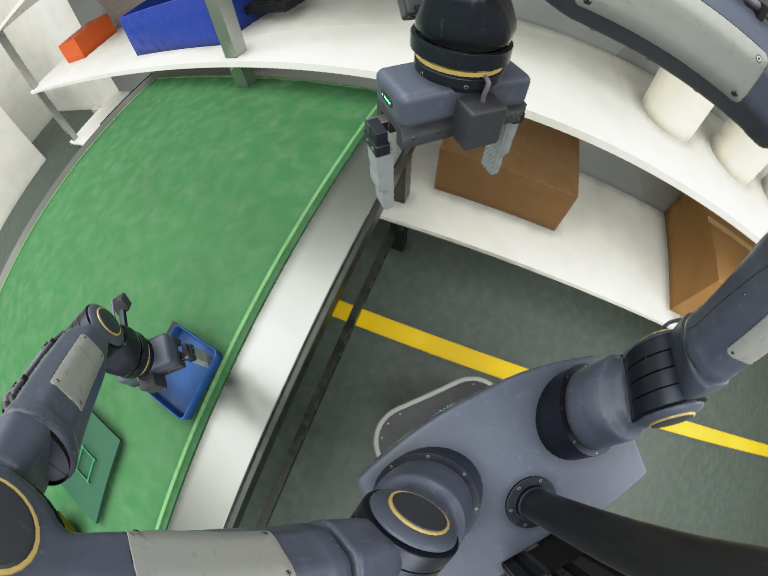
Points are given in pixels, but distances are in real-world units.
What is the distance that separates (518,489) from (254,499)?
119.3 centimetres

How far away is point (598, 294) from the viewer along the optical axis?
107.4 centimetres

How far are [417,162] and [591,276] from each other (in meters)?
0.829

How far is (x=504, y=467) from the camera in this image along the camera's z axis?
1.469 ft

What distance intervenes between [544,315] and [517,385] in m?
1.076

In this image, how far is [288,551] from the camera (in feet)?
0.565

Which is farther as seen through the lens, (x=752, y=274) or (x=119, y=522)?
(x=119, y=522)

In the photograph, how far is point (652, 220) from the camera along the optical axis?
3.942 ft

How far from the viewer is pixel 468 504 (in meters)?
0.358

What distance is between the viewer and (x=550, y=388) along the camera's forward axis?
47.4cm

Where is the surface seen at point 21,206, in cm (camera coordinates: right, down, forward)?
(-387.0, -87.0, 199.6)

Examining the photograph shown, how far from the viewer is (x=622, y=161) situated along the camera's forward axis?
3.710ft

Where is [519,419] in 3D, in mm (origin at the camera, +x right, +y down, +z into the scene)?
(215, 209, 477)

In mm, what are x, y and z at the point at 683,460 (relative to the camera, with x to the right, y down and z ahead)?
(1555, 896, 1084)

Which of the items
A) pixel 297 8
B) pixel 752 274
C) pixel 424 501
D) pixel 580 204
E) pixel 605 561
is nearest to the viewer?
pixel 752 274

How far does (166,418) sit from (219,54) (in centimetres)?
100.0

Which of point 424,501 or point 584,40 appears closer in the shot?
point 424,501

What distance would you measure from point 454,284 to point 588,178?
816mm

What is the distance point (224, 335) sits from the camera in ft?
1.802

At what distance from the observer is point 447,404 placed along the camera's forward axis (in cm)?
106.6

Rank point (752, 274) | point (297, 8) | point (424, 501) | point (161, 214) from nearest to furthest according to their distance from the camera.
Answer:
point (752, 274) < point (424, 501) < point (161, 214) < point (297, 8)

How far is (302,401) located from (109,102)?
284.6 cm

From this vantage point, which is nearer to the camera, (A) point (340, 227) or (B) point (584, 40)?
(A) point (340, 227)
